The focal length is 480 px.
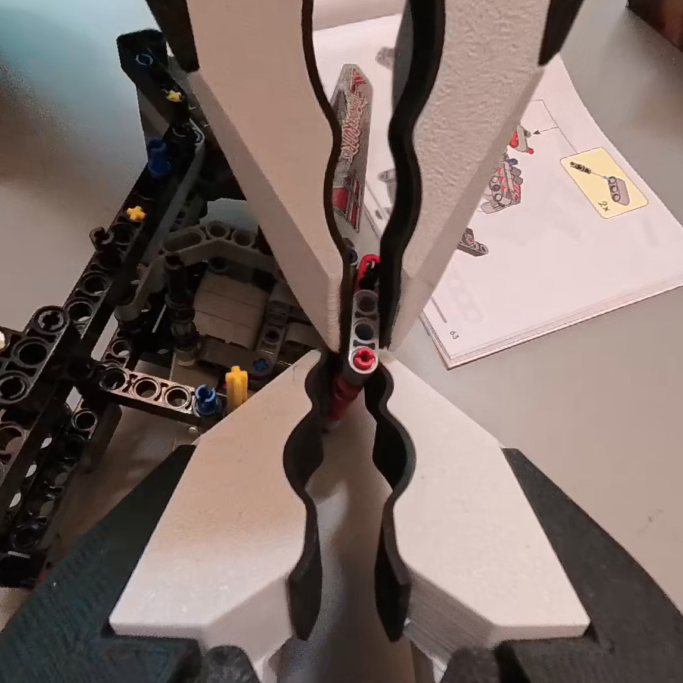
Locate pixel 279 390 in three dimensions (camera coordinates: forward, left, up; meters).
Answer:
(0.111, 0.014, -0.012)

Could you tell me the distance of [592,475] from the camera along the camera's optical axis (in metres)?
0.160

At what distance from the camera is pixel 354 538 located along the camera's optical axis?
14.6 cm

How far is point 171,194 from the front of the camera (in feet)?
0.446

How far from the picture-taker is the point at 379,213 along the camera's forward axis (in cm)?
21.1

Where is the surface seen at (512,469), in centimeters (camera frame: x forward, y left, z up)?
(8.6, -3.2, -2.4)

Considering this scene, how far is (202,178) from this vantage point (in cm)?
14.6

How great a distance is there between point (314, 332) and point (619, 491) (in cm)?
11.6

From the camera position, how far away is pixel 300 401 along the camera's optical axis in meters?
0.106

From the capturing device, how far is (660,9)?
11.01 inches

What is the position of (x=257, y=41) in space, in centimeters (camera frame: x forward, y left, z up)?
(8.7, 1.4, 4.9)

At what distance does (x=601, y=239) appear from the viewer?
0.211 m

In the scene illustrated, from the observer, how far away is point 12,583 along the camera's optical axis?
10.6 cm
